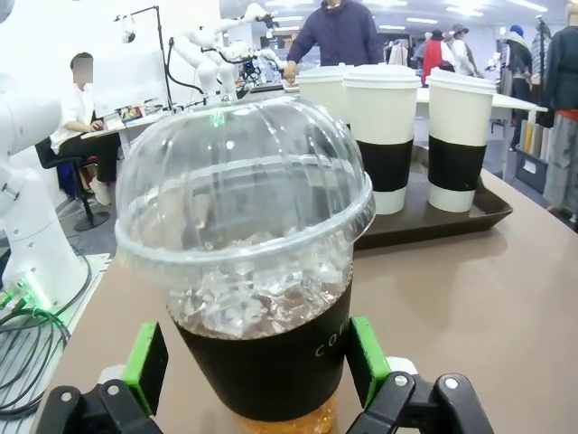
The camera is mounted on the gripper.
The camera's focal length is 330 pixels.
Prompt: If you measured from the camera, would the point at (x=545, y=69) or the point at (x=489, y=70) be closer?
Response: Going with the point at (x=545, y=69).

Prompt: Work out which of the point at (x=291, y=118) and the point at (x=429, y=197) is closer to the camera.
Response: The nearer one is the point at (x=291, y=118).

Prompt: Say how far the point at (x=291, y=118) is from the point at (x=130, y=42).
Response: Estimated: 2.49 m.

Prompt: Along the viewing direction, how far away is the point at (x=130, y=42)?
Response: Its depth is about 1.90 m.

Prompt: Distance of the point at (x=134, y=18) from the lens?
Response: 1.86 m, roughly.

